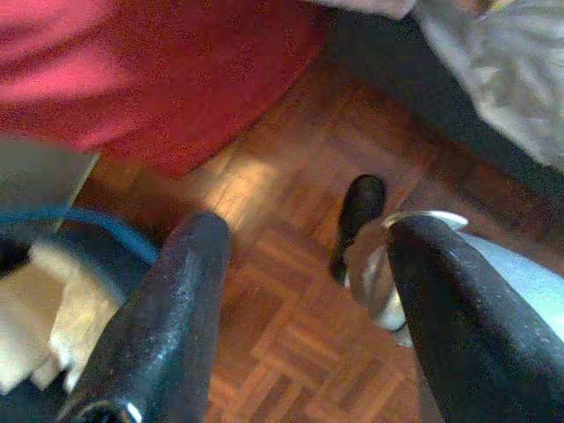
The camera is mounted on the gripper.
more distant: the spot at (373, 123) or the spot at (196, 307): spot at (373, 123)
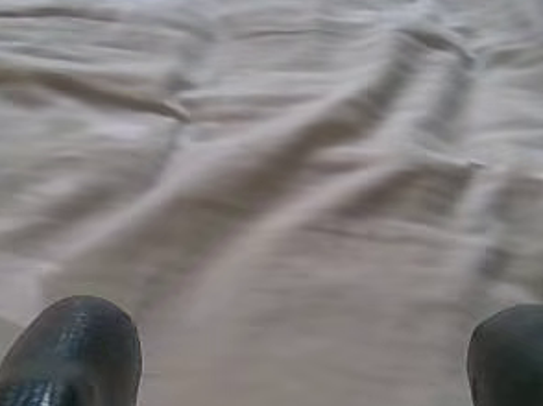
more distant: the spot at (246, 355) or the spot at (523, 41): spot at (523, 41)
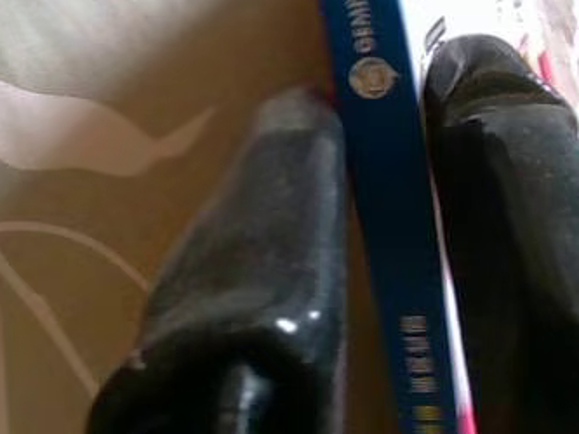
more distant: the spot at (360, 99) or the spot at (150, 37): spot at (150, 37)
